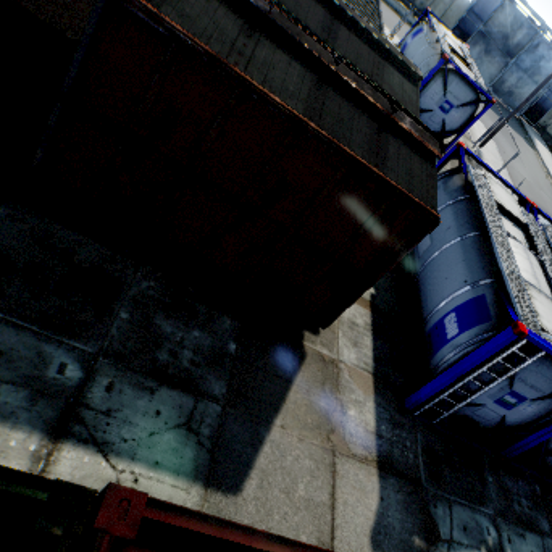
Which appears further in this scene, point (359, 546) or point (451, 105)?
point (451, 105)

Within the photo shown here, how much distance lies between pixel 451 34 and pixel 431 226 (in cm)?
2126

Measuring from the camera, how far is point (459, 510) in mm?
9029

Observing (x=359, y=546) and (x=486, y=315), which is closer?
(x=359, y=546)

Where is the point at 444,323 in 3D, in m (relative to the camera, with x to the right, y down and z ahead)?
(3.47, 0.98, 10.08)

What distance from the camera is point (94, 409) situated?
679cm

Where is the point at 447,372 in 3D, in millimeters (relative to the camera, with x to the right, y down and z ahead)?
(3250, 1809, 9228)

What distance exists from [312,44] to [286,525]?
6.98 meters

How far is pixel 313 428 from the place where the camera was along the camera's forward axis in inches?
333

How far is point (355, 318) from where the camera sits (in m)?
11.0

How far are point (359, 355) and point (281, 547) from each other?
22.9 feet

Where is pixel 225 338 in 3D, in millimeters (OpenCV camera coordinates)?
(-772, 1041, 8684)

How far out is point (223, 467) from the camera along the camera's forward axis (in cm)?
716

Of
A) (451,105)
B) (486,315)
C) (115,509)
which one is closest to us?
(115,509)

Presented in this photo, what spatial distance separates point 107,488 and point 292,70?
19.8 ft

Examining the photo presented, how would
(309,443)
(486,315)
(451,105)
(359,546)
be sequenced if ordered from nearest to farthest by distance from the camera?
(359,546) → (309,443) → (486,315) → (451,105)

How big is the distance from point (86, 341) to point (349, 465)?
14.6ft

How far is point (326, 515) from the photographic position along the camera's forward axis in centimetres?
750

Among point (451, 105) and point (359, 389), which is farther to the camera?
point (451, 105)

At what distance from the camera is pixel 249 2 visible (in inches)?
292

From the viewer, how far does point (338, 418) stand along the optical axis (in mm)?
8882

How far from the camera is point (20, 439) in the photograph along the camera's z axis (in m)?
6.14

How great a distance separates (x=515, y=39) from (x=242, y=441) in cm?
4383
